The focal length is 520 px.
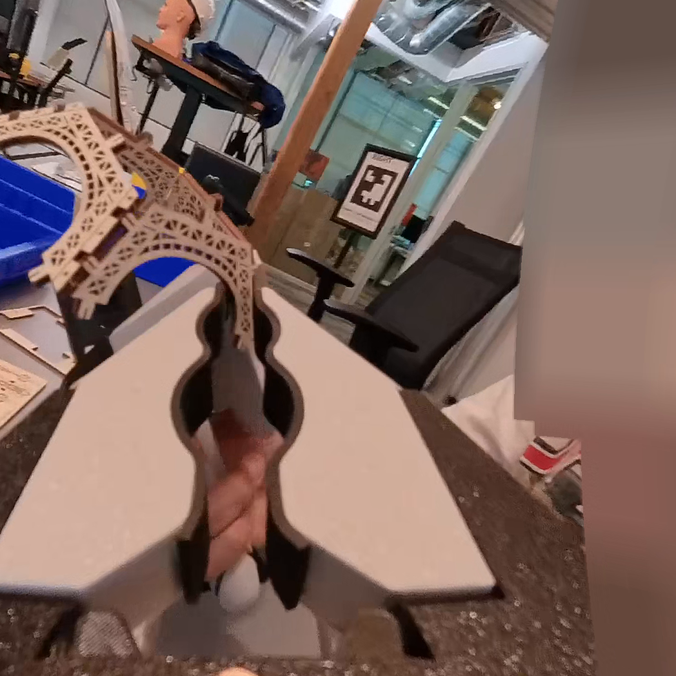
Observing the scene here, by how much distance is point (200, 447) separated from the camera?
0.698 feet

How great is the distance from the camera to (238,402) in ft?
0.664

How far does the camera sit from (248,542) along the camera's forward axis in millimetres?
220

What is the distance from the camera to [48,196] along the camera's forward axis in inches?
22.11

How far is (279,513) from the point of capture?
0.239ft

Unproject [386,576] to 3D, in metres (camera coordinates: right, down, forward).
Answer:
(0.005, 0.030, 0.067)

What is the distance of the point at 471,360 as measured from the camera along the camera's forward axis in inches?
167.66

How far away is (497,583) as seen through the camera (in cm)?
6.9

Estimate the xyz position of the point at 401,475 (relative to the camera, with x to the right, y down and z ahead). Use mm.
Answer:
(9, 21, 82)

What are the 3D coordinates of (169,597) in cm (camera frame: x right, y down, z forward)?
(-2.4, 3.6, 6.8)

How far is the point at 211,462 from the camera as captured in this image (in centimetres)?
21.5

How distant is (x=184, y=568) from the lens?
6.8cm
